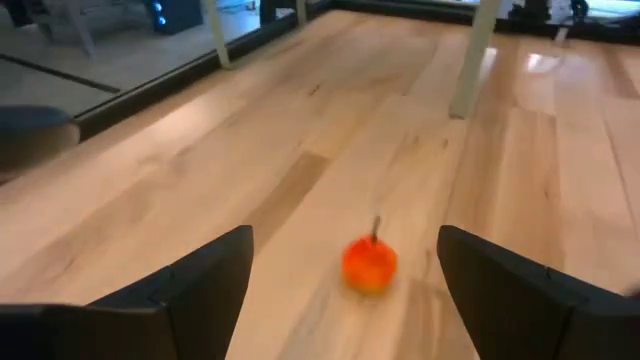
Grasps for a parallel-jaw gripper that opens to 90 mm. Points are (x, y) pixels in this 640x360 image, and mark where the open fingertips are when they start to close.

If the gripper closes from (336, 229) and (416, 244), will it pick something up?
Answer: No

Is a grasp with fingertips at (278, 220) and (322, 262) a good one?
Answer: No

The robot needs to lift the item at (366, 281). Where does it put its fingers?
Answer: [[324, 265], [413, 282]]

